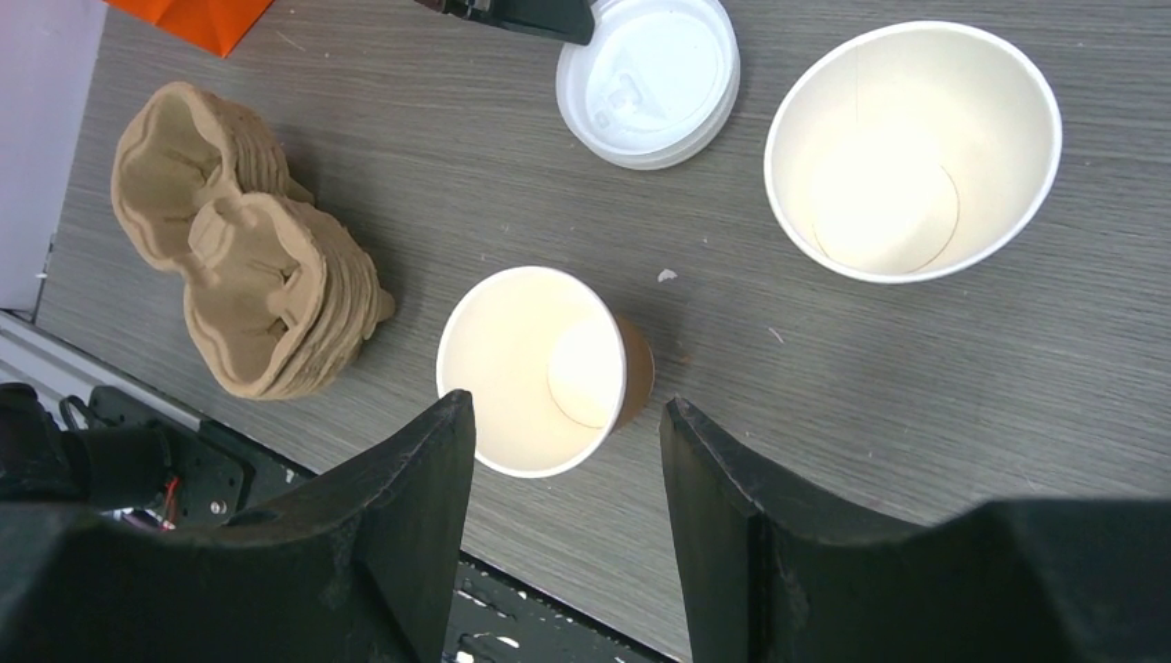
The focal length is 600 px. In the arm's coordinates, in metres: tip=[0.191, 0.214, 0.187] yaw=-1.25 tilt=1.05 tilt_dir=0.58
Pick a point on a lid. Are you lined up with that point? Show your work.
Lid: at (648, 83)
Where the gripper would land if it went straight down: (712, 408)
Offset right in the image ≈ -0.020 m
Offset up in the image ≈ 0.167 m
Image right, in the arm's axes = (cos(yaw), sin(yaw)) = (cos(-1.25), sin(-1.25)) = (0.315, -0.949)
Image up, in the arm's axes = (-sin(yaw), cos(yaw)) = (0.949, 0.315)
Move = offset right · image right + offset up · image up = -0.020 · (0.315, -0.949) + 0.167 · (0.949, 0.315) = (0.152, 0.072) m
Target = tip + move = (0.191, 0.214) + (0.152, 0.072) = (0.343, 0.286) m
Distance to move = √(0.152² + 0.072²) = 0.168 m
Lined up (within 0.02 m)? 0.168 ≥ 0.02, so no
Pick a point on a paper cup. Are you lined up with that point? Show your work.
Paper cup: at (913, 151)
Where the gripper would land if it went straight down: (712, 408)
Offset right in the image ≈ 0.099 m
Offset up in the image ≈ 0.116 m
Image right, in the arm's axes = (cos(yaw), sin(yaw)) = (cos(-1.25), sin(-1.25)) = (0.315, -0.949)
Image up, in the arm's axes = (-sin(yaw), cos(yaw)) = (0.949, 0.315)
Move = offset right · image right + offset up · image up = 0.099 · (0.315, -0.949) + 0.116 · (0.949, 0.315) = (0.141, -0.057) m
Target = tip + move = (0.191, 0.214) + (0.141, -0.057) = (0.332, 0.157) m
Distance to move = √(0.141² + (-0.057)²) = 0.152 m
Lined up (within 0.02 m)? 0.152 ≥ 0.02, so no
